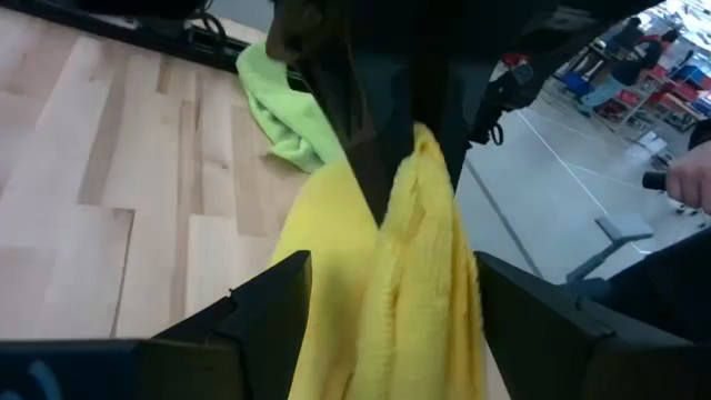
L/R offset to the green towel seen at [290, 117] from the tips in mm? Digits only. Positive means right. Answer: -102
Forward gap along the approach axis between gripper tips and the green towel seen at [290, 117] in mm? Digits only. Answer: 392
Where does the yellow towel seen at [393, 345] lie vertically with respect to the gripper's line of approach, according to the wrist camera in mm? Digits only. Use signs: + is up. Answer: -4
